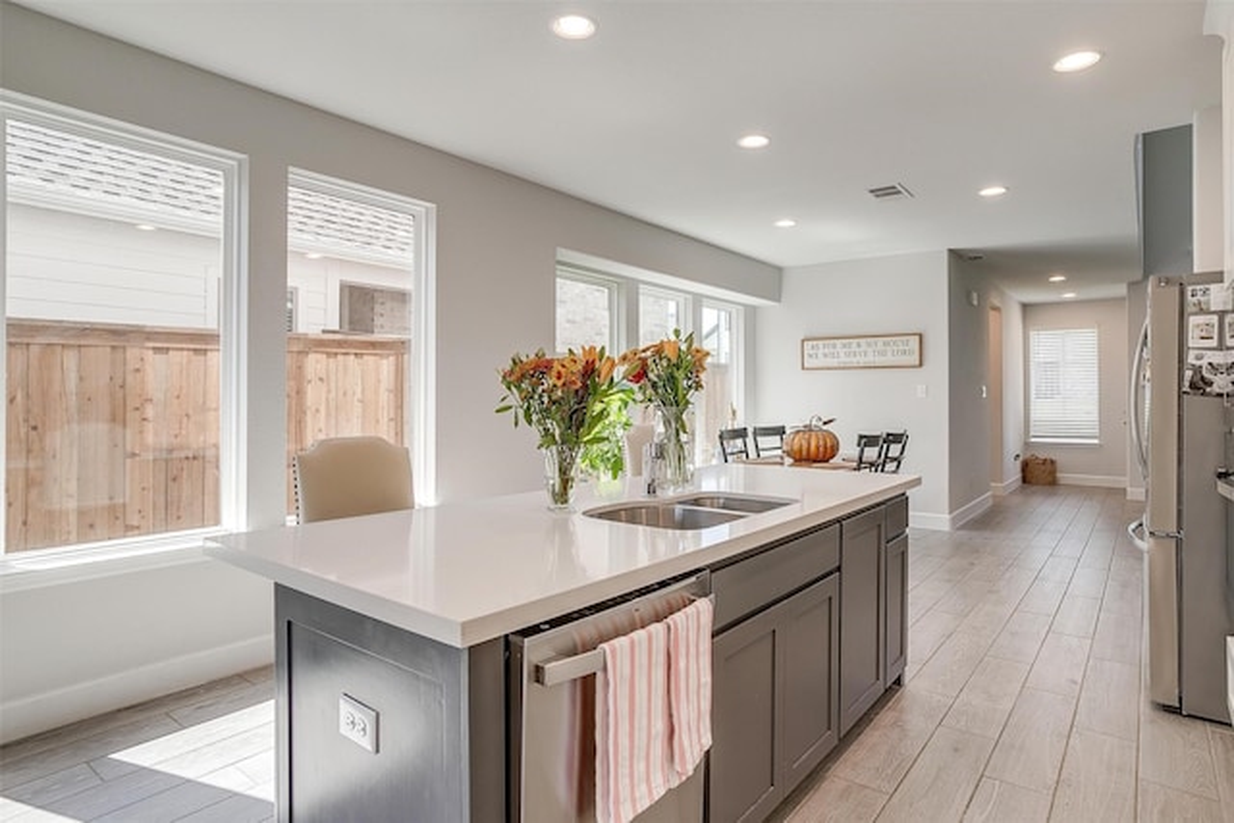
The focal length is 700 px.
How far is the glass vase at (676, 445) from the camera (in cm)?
232.2
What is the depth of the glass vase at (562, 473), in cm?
200.0
